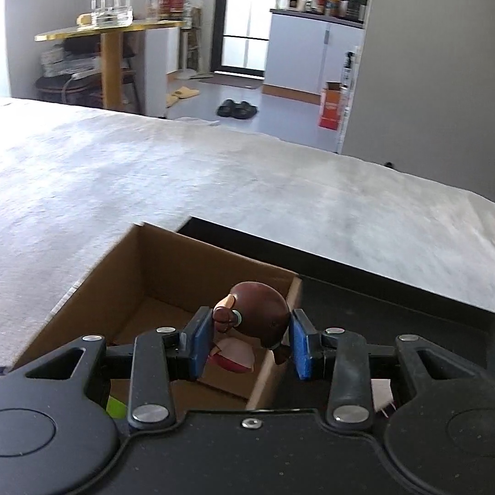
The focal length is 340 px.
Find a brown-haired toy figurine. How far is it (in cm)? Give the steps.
Position in the image: (253, 310)
Opposite edges: (249, 371), (251, 281)
Apparent span = √((251 − 249)² + (371 − 281)²) = 90 px
Real span ≈ 3.4 cm
Depth = focal length × real span ÷ apparent span = 340 × 3.4 ÷ 90 = 12.8 cm
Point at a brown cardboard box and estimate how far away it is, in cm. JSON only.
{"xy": [156, 275], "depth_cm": 29.9}
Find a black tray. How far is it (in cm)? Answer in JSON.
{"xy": [375, 306], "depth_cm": 34.5}
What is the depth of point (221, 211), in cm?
48.4
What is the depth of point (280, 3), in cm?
218.5
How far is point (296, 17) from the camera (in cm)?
216.7
